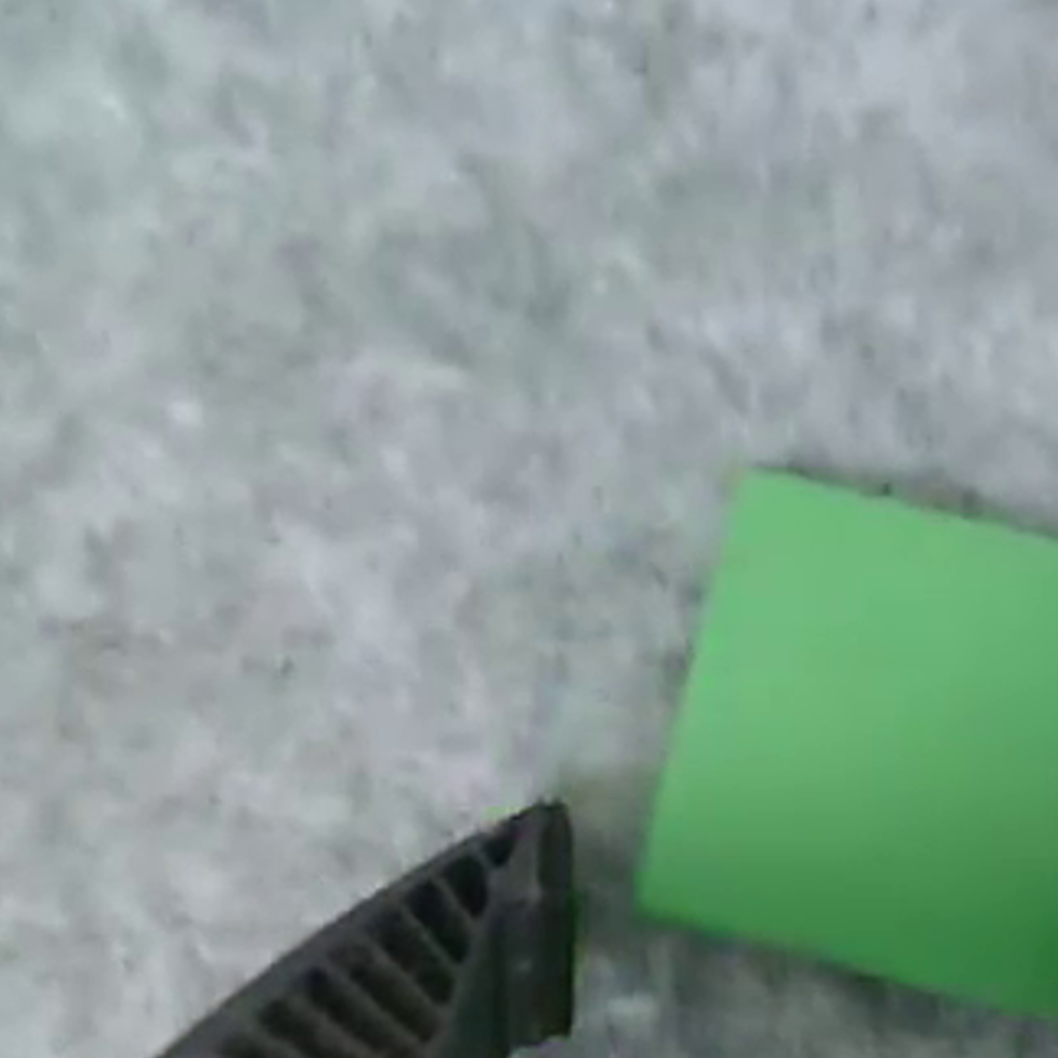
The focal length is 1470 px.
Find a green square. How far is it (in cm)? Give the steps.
Pixel: (915, 736)
Opposite edges: (856, 967), (970, 521)
Apparent span = √((970 - 856)² + (967 - 521)²) = 460 px
Actual span ≈ 3.4 cm
Distance from the camera = focal length × actual span / apparent span = 1470 × 3.4 / 460 = 10.9 cm
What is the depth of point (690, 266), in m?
0.119
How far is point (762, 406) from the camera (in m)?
0.117
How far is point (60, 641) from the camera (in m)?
0.117
